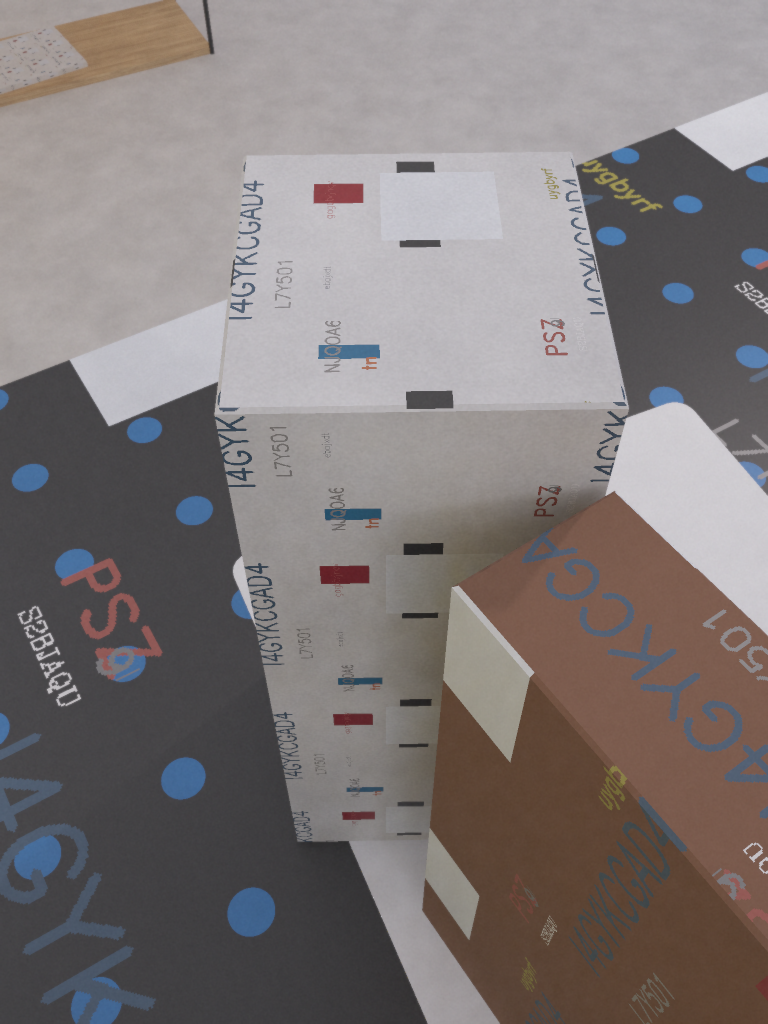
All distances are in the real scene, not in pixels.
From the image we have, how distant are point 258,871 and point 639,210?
0.37 metres

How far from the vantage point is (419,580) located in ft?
0.68

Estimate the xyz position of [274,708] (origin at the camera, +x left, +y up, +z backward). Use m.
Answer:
(0.027, -0.048, -0.250)

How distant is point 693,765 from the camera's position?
150 millimetres

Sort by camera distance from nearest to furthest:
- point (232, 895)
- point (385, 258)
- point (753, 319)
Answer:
point (385, 258)
point (232, 895)
point (753, 319)

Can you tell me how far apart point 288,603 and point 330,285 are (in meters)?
0.07

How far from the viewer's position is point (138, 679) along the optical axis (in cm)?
36.0

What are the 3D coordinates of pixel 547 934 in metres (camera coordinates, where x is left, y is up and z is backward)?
(-0.034, -0.088, -0.214)

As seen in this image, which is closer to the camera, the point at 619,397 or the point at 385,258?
the point at 619,397

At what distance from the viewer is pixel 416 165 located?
0.680 ft

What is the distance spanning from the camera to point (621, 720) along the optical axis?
0.15 metres

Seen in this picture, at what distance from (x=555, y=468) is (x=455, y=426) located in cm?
2.1

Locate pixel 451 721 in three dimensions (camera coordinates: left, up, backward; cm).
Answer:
(-1.3, -4.1, -20.2)

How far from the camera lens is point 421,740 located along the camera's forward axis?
0.27m

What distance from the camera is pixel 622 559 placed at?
17.2 cm

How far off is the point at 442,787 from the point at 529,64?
2.04 meters

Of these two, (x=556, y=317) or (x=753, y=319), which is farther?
(x=753, y=319)

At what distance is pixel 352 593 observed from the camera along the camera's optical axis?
0.689 ft

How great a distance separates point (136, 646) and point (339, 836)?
10.3 cm

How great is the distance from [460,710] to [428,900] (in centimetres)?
12.6

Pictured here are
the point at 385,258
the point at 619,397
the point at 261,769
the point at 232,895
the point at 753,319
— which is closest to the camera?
the point at 619,397

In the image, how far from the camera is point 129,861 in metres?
0.32

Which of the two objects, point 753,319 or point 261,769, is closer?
point 261,769
